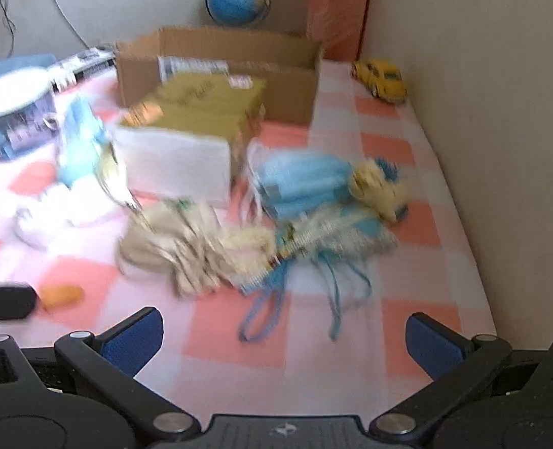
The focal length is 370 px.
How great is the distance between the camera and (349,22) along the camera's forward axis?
88.0 cm

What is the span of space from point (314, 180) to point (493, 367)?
0.221 m

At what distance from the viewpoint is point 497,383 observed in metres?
0.071

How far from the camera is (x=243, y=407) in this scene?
0.566 ft

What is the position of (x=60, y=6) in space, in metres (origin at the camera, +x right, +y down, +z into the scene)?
(-0.909, -0.908, 1.199)

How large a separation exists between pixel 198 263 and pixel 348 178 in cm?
13.7

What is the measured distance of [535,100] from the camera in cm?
20.9

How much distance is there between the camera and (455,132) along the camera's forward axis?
0.340 m

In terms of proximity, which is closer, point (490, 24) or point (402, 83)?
point (490, 24)

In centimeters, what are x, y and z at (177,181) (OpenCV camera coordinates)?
(-7.5, -3.3, 27.9)

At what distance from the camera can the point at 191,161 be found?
0.265 metres

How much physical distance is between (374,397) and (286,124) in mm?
295

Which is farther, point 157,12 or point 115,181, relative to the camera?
point 157,12

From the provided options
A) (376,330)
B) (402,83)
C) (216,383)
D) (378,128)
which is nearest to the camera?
(216,383)

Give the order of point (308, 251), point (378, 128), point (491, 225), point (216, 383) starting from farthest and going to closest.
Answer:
point (378, 128)
point (491, 225)
point (308, 251)
point (216, 383)

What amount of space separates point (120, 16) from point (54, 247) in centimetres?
138.9

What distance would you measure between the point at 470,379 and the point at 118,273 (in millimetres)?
219

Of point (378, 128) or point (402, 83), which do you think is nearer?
point (378, 128)

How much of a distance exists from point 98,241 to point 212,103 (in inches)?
5.52

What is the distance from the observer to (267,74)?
35.6 centimetres

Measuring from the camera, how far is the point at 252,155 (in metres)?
0.344

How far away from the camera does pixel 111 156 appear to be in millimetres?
271

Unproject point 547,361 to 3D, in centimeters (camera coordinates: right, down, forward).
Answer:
(6.2, 3.1, 6.6)
